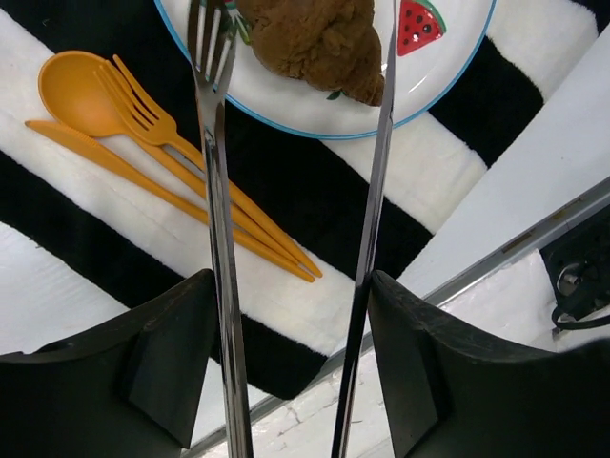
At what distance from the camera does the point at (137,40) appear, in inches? Roughly 7.7 inches from the viewpoint.
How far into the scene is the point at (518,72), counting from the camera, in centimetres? About 25.5 centimetres from the camera.
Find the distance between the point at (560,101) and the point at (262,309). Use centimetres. It comes to 27.1 centimetres.
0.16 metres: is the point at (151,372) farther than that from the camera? no
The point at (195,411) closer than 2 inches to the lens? no
